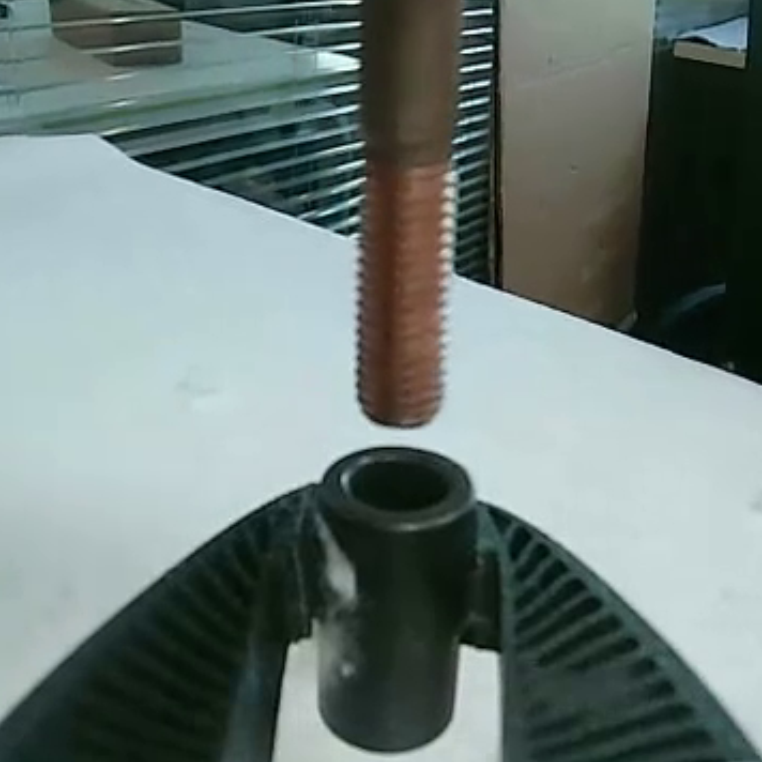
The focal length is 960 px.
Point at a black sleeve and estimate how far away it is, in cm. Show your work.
Pixel: (397, 587)
Edge pixels: (388, 752), (397, 448)
Span in the image = sqrt((397 - 388)**2 + (752 - 448)**2) = 304 px
True span ~ 4.0 cm
Depth = focal length * true span / span in the image = 960 * 4.0 / 304 = 12.6 cm
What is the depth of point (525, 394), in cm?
43.3
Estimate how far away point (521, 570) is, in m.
0.118
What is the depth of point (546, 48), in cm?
111.8
